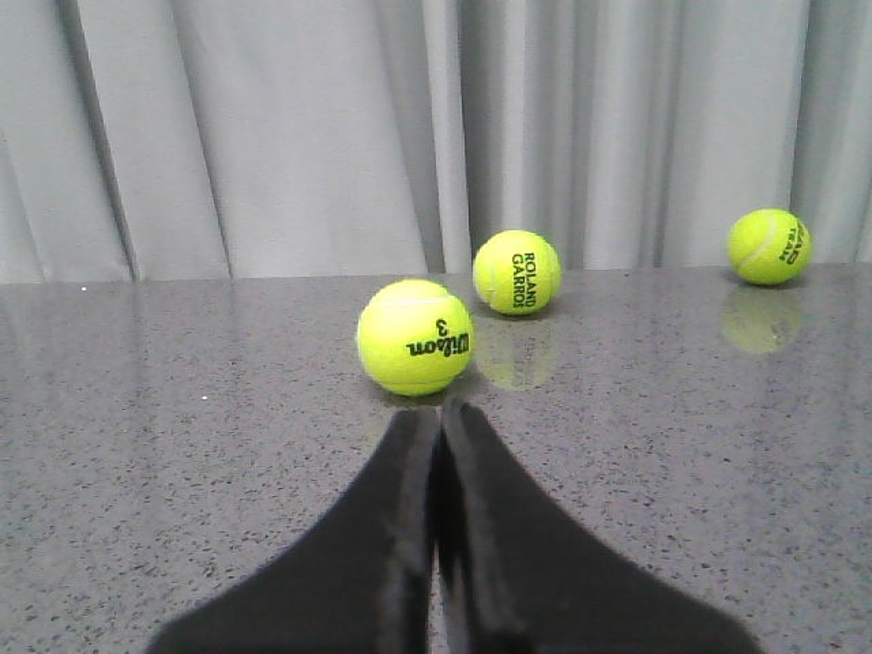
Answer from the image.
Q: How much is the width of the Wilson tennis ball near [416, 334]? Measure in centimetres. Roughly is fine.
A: 7 cm
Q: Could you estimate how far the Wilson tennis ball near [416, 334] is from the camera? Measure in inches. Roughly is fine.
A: 14 in
